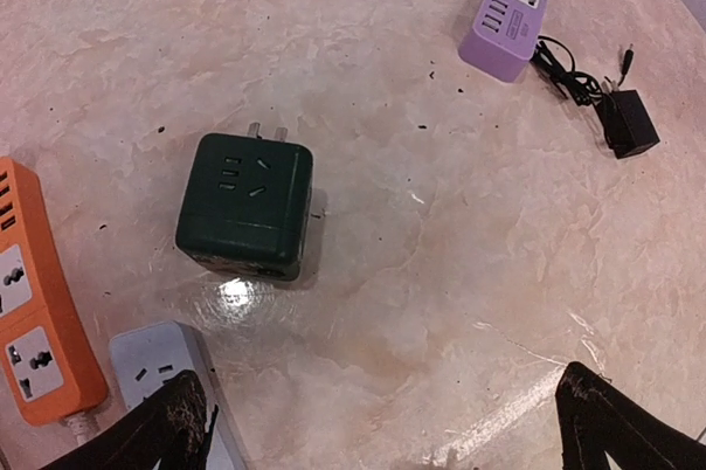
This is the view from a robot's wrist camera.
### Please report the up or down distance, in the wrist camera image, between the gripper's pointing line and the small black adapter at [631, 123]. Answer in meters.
0.013m up relative to the gripper axis.

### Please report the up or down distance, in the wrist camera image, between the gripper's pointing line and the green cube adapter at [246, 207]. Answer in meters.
0.004m up relative to the gripper axis.

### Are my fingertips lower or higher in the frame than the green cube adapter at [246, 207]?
In the frame, the fingertips appear lower than the green cube adapter at [246, 207].

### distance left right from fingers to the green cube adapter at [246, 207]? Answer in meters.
About 0.057m to the left, I think.

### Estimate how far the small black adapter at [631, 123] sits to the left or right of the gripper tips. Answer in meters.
Roughly 0.198m to the right.

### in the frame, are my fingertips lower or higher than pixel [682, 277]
The fingertips are lower in the frame.

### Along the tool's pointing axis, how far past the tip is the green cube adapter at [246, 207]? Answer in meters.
About 0.091m, forward only.

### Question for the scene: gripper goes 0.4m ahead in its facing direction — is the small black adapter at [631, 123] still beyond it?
No

